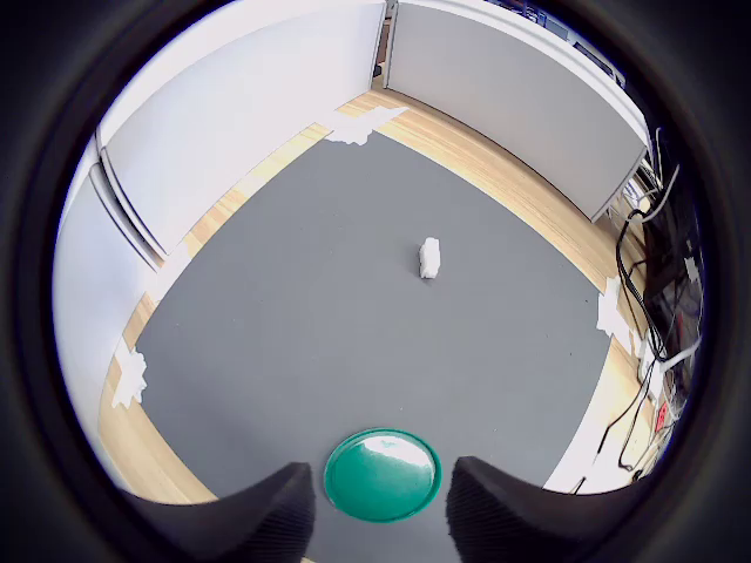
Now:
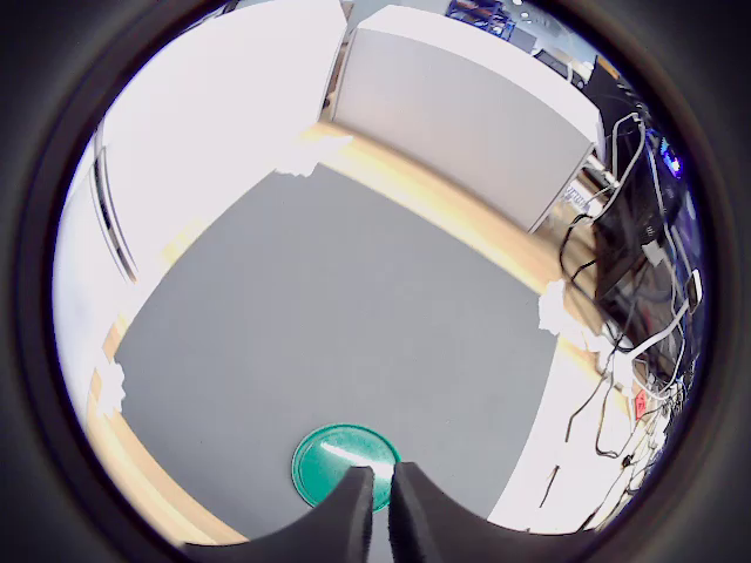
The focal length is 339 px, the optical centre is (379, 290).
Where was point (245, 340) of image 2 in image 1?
[283, 331]
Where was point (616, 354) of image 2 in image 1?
[655, 364]
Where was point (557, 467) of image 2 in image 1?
[584, 478]
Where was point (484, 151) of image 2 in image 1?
[547, 133]
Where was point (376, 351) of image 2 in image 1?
[429, 348]
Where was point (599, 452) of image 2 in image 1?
[620, 464]
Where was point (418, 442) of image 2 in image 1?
[460, 450]
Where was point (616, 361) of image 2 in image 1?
[654, 371]
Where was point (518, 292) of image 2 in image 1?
[578, 288]
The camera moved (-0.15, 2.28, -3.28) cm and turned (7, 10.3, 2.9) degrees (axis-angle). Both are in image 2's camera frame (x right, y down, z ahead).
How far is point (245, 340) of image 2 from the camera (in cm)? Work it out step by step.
In image 1: (283, 331)
Lens distortion: too large to triangulate
Depth by eye: about 25.7 cm
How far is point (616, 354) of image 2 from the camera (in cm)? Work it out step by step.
In image 1: (655, 364)
Lens distortion: too large to triangulate
Depth by eye: about 32.1 cm
